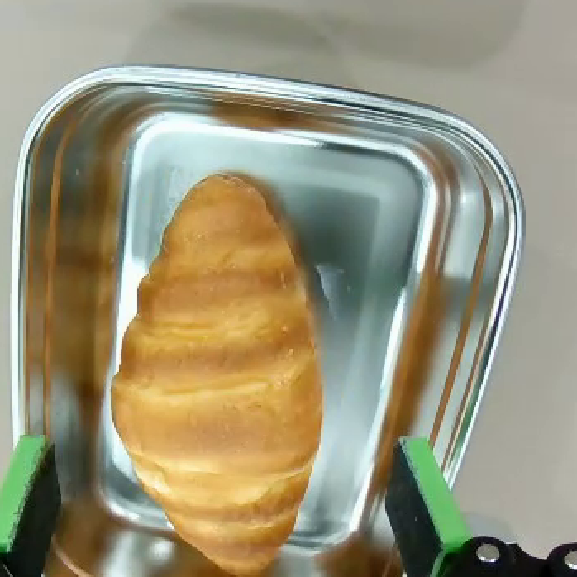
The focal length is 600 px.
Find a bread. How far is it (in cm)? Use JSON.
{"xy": [219, 366], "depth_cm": 16.8}
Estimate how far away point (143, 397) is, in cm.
17.4
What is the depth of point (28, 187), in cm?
14.9
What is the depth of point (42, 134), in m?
0.144
